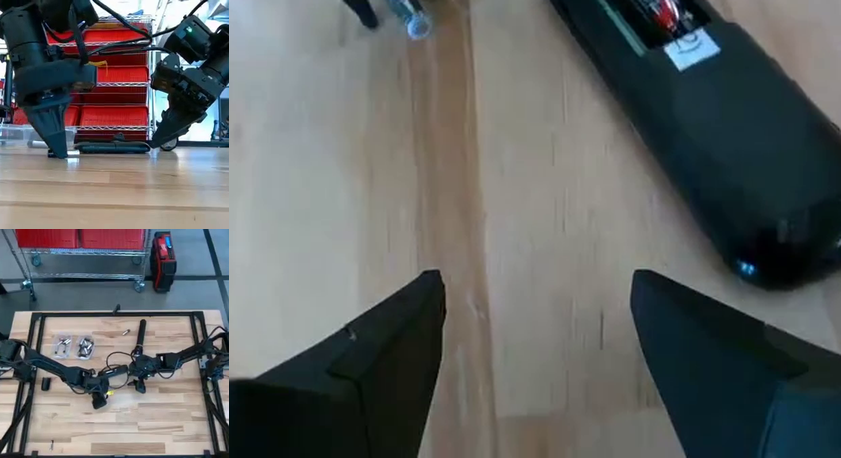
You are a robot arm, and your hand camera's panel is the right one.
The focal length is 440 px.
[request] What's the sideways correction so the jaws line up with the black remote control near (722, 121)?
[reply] 4.7 cm to the right
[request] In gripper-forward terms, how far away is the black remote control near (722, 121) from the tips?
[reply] 2.0 cm
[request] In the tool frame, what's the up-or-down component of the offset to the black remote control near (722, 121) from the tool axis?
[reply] 3.9 cm up
